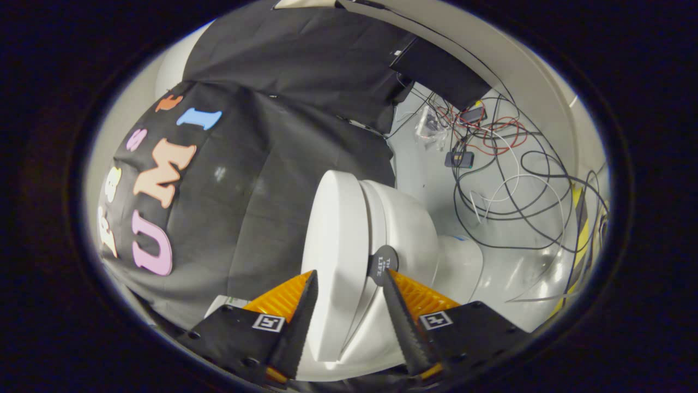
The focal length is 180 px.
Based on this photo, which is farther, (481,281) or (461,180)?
(461,180)

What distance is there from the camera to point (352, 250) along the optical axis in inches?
6.39

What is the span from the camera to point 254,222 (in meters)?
0.622

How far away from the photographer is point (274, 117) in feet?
2.608

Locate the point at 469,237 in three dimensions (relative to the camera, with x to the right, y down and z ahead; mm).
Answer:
(311, 103, 398)

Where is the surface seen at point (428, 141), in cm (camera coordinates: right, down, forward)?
(31.1, -29.4, 65.3)

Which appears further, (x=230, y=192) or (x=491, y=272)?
(x=230, y=192)

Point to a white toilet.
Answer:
[377,245]

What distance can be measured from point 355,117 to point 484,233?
3.141ft

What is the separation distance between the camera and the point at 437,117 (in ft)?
1.841

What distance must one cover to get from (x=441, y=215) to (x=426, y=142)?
373mm

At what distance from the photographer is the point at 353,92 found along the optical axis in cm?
83.1

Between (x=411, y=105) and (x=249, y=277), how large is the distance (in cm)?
119.0

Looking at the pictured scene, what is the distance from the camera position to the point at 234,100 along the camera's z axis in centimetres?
69.0

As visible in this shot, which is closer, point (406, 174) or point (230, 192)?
point (230, 192)

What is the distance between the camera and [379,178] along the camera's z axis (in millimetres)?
957

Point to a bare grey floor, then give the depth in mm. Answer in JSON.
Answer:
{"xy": [425, 169], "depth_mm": 654}

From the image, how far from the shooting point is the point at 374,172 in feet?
3.138

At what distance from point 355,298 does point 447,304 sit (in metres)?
0.090
